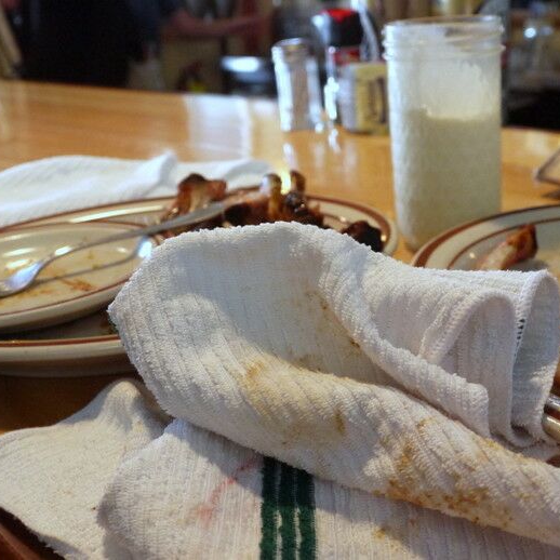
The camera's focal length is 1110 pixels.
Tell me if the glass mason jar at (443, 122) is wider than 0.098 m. No.
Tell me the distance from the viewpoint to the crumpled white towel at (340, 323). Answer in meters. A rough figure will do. 0.48
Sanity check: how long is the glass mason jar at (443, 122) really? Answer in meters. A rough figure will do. 0.13
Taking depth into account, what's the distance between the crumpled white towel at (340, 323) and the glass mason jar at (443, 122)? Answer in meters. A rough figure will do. 0.24
